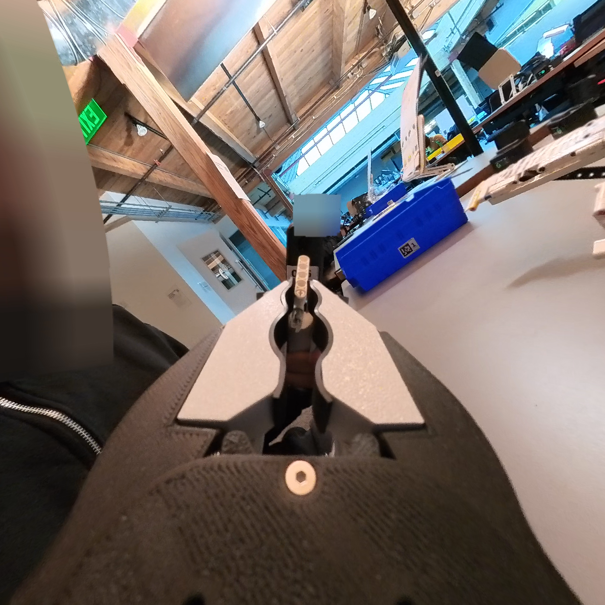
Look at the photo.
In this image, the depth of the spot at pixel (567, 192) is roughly 36.9 cm.
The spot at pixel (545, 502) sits 12.5 cm from the camera.
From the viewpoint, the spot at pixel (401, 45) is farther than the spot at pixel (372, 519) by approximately 479.0 cm.
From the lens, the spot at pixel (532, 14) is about 411.2 cm away.
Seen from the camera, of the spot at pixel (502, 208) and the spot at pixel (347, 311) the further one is the spot at pixel (502, 208).
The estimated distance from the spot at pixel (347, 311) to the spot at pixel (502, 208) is 55.2 cm.
